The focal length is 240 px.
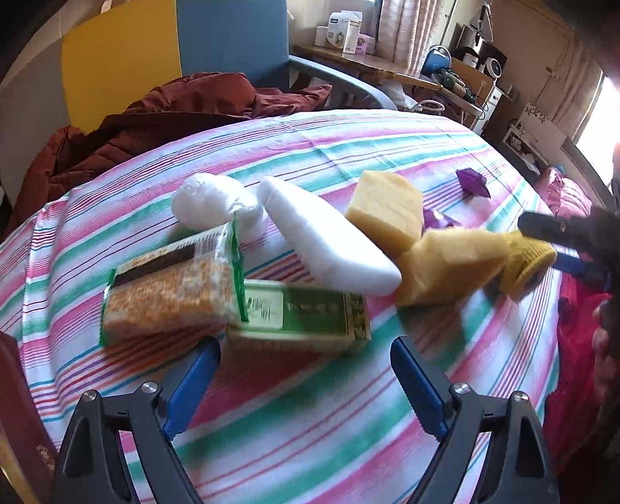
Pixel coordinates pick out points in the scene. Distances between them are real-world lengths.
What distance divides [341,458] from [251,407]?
5.8 centimetres

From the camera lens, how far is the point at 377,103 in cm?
45.1

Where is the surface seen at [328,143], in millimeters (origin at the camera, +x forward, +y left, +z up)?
(251, -28, 150)

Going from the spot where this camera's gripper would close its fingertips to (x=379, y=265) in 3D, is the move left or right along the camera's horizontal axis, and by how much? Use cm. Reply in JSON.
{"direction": "right", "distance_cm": 3.6}

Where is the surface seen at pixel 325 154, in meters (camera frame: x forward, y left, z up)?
(0.237, -0.022, 0.127)

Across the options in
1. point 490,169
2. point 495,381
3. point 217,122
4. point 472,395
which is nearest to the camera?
point 472,395

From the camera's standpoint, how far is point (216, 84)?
0.285 m

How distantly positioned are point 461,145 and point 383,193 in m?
0.365

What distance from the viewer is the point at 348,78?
0.495 meters

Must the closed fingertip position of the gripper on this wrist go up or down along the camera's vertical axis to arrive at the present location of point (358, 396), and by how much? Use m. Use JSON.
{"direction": "down", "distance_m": 0.037}

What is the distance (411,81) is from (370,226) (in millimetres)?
937

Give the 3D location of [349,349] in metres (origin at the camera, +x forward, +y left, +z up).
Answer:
(0.125, -0.025, -0.043)

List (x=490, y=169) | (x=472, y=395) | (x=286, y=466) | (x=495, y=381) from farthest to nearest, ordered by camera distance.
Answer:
(x=490, y=169) > (x=495, y=381) > (x=286, y=466) > (x=472, y=395)

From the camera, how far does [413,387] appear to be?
0.273 ft

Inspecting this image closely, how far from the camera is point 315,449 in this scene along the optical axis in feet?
0.336

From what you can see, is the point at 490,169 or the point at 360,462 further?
the point at 490,169

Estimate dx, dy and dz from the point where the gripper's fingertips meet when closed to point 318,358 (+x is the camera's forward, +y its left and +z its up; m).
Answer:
(0.001, -0.008, -0.016)

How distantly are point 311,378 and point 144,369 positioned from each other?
0.099m

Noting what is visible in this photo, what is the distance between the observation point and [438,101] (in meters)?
1.111

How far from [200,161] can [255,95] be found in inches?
10.08

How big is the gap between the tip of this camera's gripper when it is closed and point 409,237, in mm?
92

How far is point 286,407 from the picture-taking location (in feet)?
0.374

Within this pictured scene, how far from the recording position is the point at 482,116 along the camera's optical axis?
1.068m

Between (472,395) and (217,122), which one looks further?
(217,122)

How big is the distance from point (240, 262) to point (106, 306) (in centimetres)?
9.1

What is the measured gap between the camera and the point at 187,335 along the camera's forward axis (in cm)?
12.6
